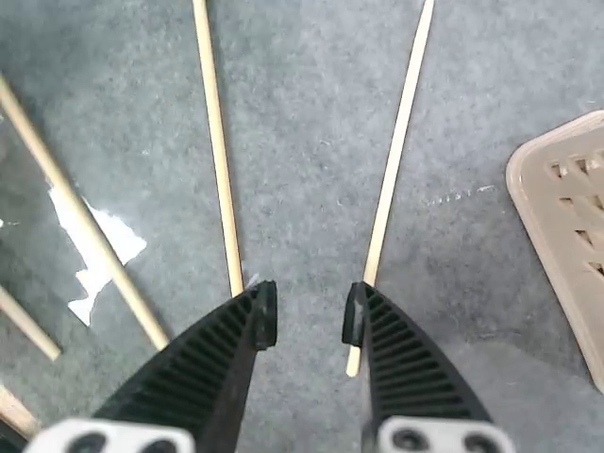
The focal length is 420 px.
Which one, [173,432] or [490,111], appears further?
[490,111]

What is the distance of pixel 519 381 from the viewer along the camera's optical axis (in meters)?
0.22

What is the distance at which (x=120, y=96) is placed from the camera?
0.669 ft

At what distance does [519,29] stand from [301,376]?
0.21 metres

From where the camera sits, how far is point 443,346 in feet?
0.71

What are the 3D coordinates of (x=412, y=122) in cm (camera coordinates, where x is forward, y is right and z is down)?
(21.6, 5.1, -5.3)

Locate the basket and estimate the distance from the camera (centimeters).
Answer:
[566, 207], 18.6 centimeters

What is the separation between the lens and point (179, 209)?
20.7cm

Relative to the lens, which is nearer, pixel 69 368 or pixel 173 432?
pixel 173 432

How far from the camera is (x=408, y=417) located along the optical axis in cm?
8.1

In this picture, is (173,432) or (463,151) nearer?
(173,432)

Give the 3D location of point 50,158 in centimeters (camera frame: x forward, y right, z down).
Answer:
(20.2, -12.3, -3.3)

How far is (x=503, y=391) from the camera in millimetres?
221

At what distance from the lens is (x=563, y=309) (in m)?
0.22

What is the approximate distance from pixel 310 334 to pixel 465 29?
0.569ft

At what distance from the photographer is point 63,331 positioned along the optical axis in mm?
203

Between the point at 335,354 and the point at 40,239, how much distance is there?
0.15 m
